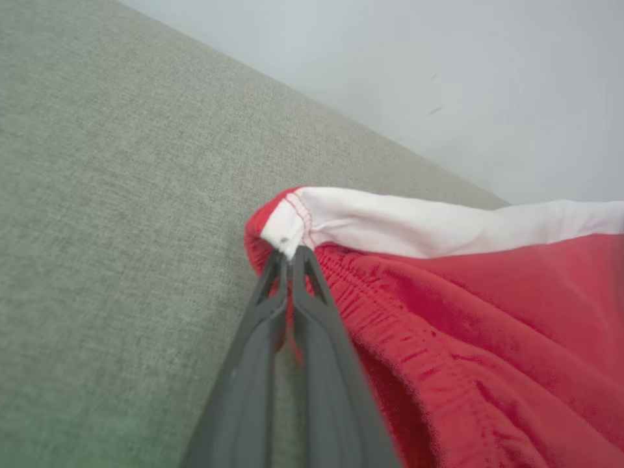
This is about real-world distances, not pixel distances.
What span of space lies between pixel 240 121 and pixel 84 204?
0.104 meters

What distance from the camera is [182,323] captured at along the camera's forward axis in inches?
3.87

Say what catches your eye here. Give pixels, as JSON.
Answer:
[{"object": "red cloth", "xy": [519, 338]}]

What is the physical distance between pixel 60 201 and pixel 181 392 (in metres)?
0.076

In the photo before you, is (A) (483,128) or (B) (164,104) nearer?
(B) (164,104)

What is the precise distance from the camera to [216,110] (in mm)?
179

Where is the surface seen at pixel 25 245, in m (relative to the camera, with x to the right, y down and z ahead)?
(-0.087, 0.003, 0.087)

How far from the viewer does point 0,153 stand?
0.324 feet

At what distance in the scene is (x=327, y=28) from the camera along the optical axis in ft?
1.240

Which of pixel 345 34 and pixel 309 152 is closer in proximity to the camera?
pixel 309 152

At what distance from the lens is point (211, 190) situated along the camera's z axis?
0.452 ft

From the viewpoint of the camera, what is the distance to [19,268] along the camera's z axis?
83 millimetres

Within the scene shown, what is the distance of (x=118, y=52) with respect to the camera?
0.552ft

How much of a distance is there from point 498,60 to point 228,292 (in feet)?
1.476

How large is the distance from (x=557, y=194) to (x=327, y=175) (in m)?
0.526

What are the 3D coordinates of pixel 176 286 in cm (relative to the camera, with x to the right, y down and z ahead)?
(-4.6, 1.8, 10.4)

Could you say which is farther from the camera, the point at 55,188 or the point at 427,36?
the point at 427,36

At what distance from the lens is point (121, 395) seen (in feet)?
0.260
